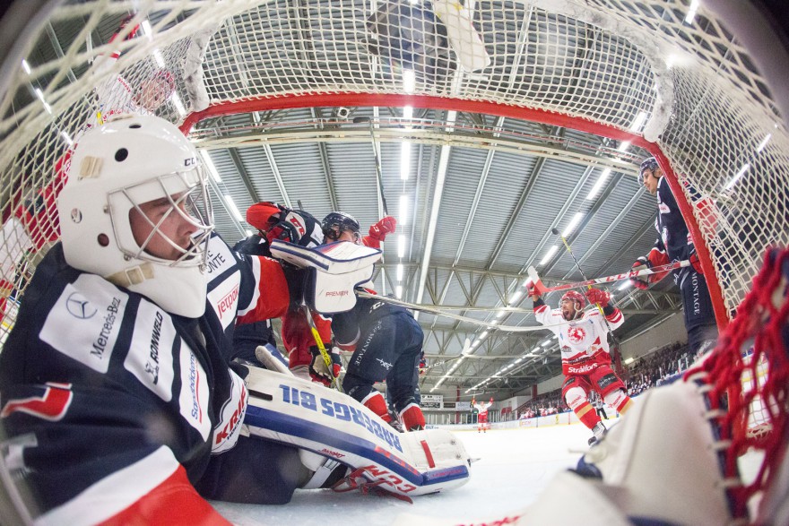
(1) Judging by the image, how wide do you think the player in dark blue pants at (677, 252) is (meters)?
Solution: 0.48 m
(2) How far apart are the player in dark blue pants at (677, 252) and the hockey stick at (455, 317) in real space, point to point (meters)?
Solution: 1.79 m
